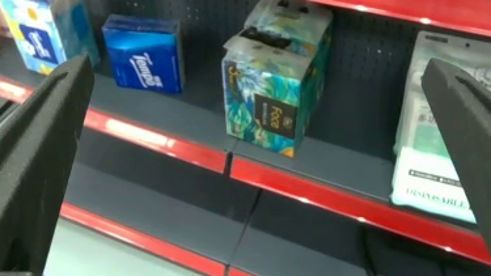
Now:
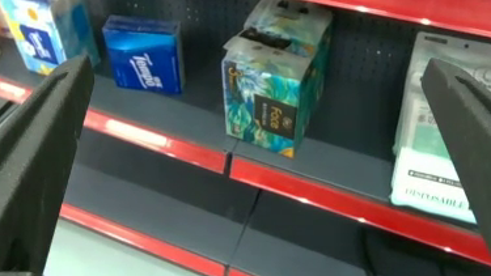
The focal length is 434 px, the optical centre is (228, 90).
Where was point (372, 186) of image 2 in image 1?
[373, 186]
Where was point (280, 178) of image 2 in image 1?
[281, 178]
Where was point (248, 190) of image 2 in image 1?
[248, 189]
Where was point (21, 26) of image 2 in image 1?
[21, 26]
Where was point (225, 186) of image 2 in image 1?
[226, 186]
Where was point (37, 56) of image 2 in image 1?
[37, 56]
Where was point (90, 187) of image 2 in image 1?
[91, 187]
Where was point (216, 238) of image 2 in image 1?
[217, 238]
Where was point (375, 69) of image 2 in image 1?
[375, 69]
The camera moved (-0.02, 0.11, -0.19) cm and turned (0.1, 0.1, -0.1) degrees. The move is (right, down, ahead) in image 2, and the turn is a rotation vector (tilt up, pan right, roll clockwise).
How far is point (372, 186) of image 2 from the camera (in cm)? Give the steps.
Match in image 1: (373, 186)
Lens distortion: small
With the camera's turn undone = (373, 186) rotated by (-0.1, -0.1, 0.1) degrees = (372, 187)
Shift in y = 187 - 186 = 1 px, too small to triangulate
Depth by eye: about 71.3 cm
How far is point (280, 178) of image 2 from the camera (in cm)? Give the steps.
Match in image 1: (281, 178)
Lens distortion: small
With the camera's turn undone = (281, 178) rotated by (-0.1, -0.1, 0.1) degrees = (280, 179)
Shift in y = 179 - 178 = 1 px, too small to triangulate
Depth by eye: about 73.7 cm
